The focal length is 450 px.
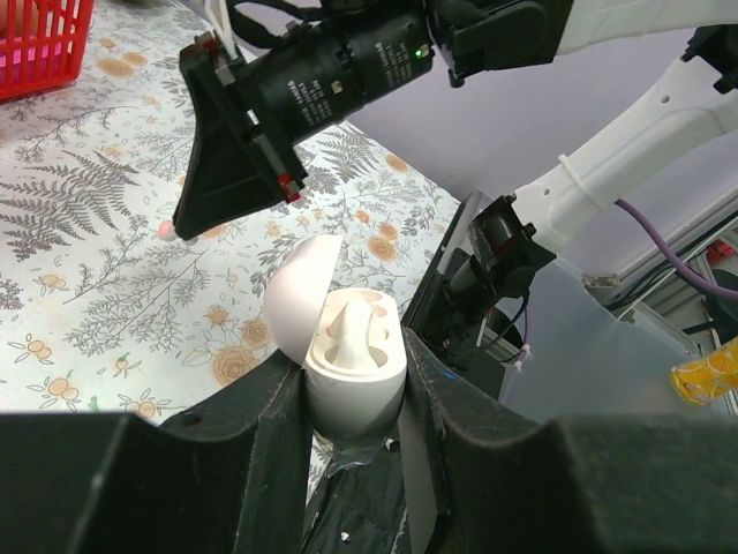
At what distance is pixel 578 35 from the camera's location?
10.87 inches

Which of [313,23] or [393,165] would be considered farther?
[393,165]

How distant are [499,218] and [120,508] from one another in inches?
18.97

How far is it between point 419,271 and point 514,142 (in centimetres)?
30.6

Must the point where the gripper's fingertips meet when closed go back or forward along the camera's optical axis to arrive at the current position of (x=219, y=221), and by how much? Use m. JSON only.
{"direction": "forward", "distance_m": 0.166}

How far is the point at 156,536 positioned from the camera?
0.032m

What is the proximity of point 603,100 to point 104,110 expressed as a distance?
65.6cm

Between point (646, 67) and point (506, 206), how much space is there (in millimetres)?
334

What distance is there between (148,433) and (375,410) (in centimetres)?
7.2

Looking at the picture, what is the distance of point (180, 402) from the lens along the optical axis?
1.138ft

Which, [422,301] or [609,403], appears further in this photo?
[609,403]

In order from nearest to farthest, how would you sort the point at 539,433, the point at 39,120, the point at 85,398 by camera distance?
the point at 539,433
the point at 85,398
the point at 39,120

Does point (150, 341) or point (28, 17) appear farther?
point (28, 17)

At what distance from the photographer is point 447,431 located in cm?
6.6

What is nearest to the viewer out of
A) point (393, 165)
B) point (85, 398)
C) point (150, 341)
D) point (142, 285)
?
point (85, 398)

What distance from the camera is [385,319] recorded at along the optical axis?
120 mm

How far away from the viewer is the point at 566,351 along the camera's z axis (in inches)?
24.61

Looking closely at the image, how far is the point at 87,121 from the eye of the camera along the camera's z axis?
1.582ft

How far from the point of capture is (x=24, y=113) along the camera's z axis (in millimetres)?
452

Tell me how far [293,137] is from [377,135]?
0.546 meters

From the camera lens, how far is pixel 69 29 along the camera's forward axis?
0.446 metres

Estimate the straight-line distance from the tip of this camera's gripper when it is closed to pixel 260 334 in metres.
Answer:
0.284

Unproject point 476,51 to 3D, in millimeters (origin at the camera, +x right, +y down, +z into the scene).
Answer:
(68, -133, 260)

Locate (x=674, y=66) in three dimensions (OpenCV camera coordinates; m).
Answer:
(0.255, -0.174, 0.363)

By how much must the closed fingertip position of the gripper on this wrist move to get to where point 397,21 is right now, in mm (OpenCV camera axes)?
(23, -168, 109)

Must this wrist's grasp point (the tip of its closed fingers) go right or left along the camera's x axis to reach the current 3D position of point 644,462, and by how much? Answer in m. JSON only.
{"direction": "right", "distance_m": 0.022}

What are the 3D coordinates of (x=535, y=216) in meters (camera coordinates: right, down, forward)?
(0.174, -0.064, 0.447)
